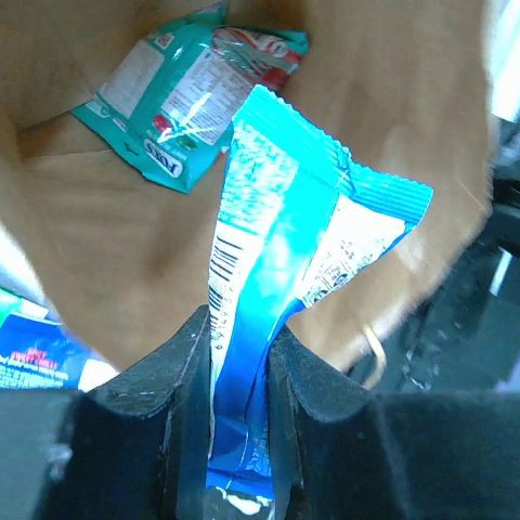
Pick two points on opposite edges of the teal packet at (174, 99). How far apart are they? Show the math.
Actual size ≈ 14.0 cm
Endpoints: (123, 160), (238, 27)
Apparent size = sqrt((238 - 123)^2 + (160 - 27)^2) = 176 px
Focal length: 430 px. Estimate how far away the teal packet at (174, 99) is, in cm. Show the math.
Depth = focal length * actual size / apparent size = 430 * 14.0 / 176 = 34.2 cm
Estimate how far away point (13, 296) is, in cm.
34.1
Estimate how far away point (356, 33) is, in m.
0.25
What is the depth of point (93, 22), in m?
0.34
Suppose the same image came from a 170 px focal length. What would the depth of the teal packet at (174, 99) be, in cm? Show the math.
Depth = focal length * actual size / apparent size = 170 * 14.0 / 176 = 13.5 cm
